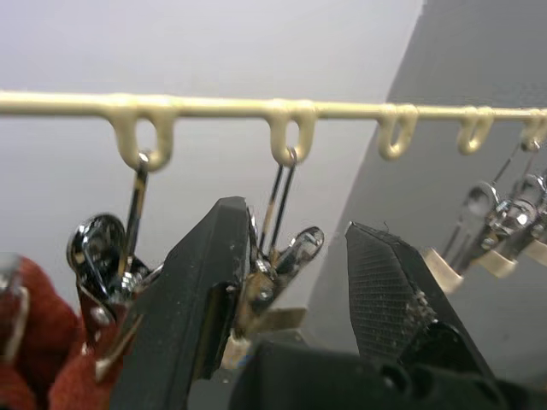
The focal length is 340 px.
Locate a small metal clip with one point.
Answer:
[278, 266]

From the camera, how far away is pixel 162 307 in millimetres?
64

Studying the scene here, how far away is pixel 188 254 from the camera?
0.240 ft

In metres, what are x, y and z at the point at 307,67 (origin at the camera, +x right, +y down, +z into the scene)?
(0.075, -0.294, 0.709)

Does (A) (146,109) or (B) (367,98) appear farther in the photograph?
(B) (367,98)

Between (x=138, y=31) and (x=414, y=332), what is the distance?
2.187 feet

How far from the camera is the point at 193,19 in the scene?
23.63 inches

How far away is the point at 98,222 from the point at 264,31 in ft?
2.056

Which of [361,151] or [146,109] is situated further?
[361,151]

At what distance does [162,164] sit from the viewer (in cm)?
11.4

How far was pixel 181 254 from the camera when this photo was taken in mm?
75

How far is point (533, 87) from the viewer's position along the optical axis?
1.826ft

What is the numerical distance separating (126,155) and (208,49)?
603 mm

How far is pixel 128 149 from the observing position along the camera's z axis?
0.337 ft

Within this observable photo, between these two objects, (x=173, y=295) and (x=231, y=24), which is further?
(x=231, y=24)

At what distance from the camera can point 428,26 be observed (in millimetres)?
707

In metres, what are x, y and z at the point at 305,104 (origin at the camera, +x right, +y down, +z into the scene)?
(0.012, -0.037, 0.124)

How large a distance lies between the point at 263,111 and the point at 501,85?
2.160 feet
